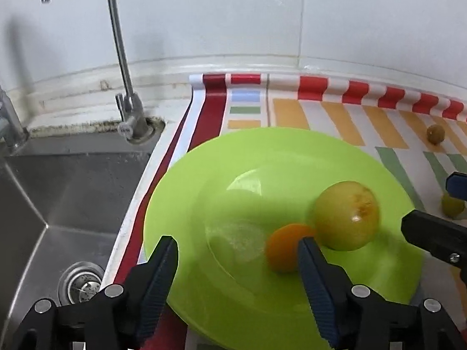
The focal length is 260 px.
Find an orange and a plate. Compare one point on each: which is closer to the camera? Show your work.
Orange: at (284, 248), depth: about 15.8 cm
Plate: at (198, 181), depth: about 22.3 cm
Depths: 15.8 < 22.3
Closer: orange
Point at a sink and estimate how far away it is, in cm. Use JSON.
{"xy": [31, 193], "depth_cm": 38.1}
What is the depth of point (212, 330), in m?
0.13
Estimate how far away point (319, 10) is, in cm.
28.7
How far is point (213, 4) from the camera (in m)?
0.29
